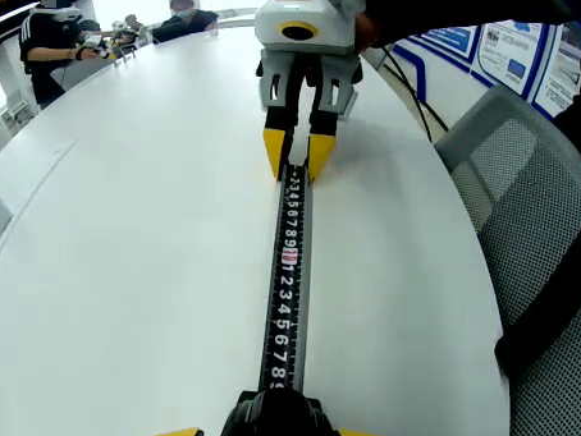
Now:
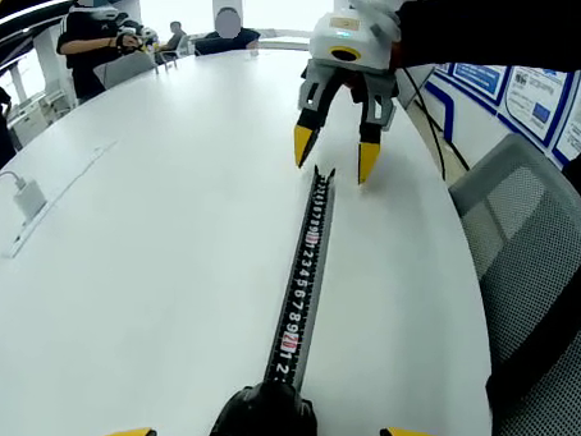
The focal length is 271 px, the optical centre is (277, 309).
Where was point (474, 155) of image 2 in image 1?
[451, 114]
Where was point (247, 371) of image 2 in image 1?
[241, 372]
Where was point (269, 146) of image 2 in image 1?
[237, 125]
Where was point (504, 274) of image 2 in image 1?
[500, 236]
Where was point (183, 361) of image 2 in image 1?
[172, 368]
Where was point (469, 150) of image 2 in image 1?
[445, 109]
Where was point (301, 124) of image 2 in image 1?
moved
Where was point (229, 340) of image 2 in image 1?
[218, 339]
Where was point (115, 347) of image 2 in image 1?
[101, 362]
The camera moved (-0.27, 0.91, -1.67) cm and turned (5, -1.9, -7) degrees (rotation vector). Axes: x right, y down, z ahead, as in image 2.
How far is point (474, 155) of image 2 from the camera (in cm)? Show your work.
Match in image 1: (451, 114)
Lens distortion: too large to triangulate
Estimated depth ≈ 168.3 cm
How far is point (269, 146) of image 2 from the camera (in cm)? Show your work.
Match in image 1: (237, 125)
Lens distortion: too large to triangulate
Estimated depth ≈ 34.6 cm
